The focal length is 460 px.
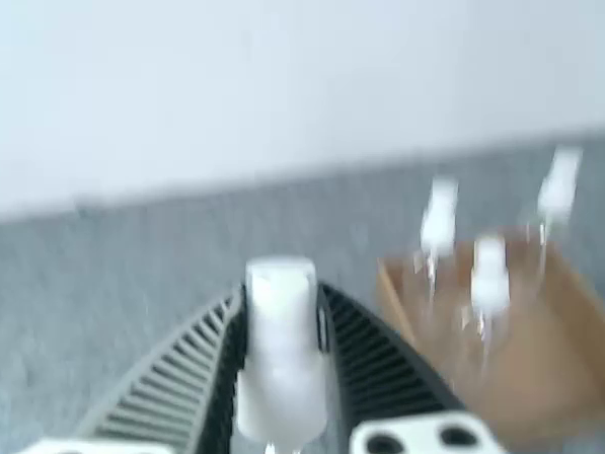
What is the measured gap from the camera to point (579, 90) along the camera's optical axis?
508 mm

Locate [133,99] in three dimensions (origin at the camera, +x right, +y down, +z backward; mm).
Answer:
(-171, -129, -465)

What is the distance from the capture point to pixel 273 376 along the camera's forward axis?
0.12 meters

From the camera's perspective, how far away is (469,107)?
1.680ft

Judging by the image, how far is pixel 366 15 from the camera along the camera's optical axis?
0.43 m

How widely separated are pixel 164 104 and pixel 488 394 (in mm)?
399

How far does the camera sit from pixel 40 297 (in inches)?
16.32

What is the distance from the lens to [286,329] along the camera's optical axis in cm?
12.0

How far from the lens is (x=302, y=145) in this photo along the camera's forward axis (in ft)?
1.71

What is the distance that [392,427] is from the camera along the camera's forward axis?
7.6 centimetres

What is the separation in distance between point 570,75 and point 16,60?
55.8 cm

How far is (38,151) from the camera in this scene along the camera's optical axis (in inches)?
19.48

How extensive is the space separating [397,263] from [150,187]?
27.9 cm

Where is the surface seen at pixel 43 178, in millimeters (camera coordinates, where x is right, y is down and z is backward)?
(-293, -54, -519)

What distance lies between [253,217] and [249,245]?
3.4cm

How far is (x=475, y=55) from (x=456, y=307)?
0.26 meters

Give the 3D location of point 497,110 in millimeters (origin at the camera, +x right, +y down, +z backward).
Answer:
(219, -131, -518)

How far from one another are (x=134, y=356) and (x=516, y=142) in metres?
0.45

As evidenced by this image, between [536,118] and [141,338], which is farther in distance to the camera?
[536,118]
